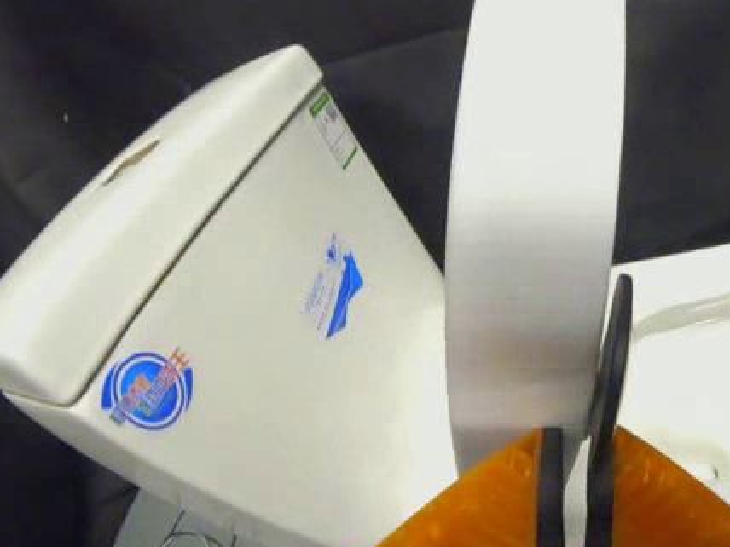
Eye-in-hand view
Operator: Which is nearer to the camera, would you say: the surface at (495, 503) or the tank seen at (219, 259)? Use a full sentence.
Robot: Between the surface at (495, 503) and the tank seen at (219, 259), the lens is nearest to the surface at (495, 503).
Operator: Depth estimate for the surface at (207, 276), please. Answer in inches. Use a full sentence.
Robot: Judging by eye, the surface at (207, 276) is 13.5 in from the camera.
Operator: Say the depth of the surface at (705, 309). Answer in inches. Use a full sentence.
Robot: In this image, the depth of the surface at (705, 309) is roughly 17.3 in.
